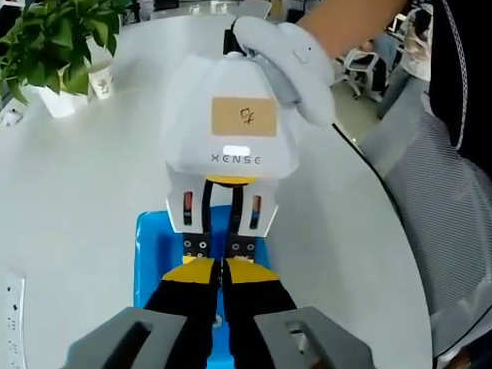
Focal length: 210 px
- Taking depth into account, what's the distance between the blue container near (158, 243) and the tan sticker near (236, 117)? In millimeters, please.
- 199 millimetres
- Need to know how long the tan sticker near (236, 117) is before moving on. In millimeters, please.
- 24 millimetres
- Who is nearer to the camera, the blue container or the tan sticker near (236, 117)?
- the tan sticker
